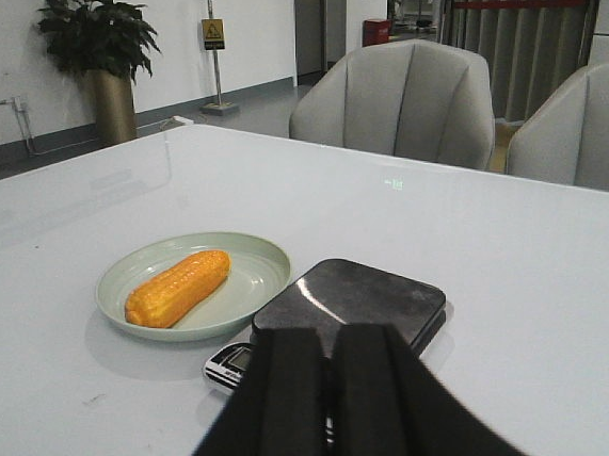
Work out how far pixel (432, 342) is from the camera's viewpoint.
47.6 centimetres
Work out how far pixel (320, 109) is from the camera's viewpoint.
124.1 centimetres
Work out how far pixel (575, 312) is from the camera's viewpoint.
51.2 centimetres
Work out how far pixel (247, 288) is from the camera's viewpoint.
55.6 centimetres
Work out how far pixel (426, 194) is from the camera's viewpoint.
79.9 centimetres
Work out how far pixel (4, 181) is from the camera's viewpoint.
90.6 centimetres
